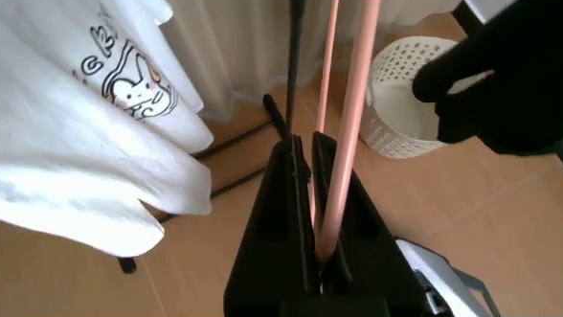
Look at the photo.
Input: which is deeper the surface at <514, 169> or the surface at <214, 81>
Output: The surface at <514, 169>
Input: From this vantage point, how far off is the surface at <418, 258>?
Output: 91.7 centimetres
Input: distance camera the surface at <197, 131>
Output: 80.6 centimetres
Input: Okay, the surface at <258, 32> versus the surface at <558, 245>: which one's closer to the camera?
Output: The surface at <258, 32>
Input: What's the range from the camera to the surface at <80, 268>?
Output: 114.3 centimetres
